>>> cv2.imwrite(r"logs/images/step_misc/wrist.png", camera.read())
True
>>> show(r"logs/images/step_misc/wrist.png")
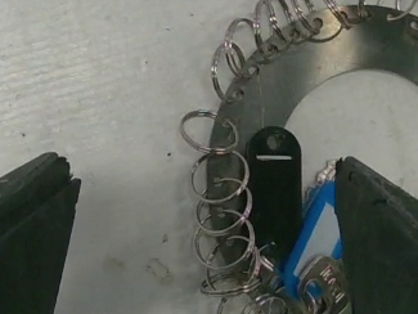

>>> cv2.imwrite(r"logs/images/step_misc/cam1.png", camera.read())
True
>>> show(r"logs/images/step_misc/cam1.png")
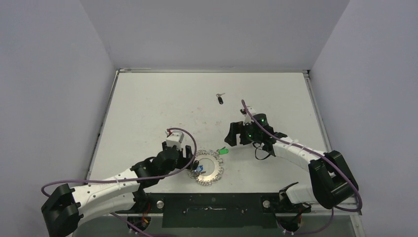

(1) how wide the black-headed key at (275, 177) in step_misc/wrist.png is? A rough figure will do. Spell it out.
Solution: Two centimetres
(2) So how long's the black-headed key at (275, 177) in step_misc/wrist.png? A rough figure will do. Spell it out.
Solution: Five centimetres
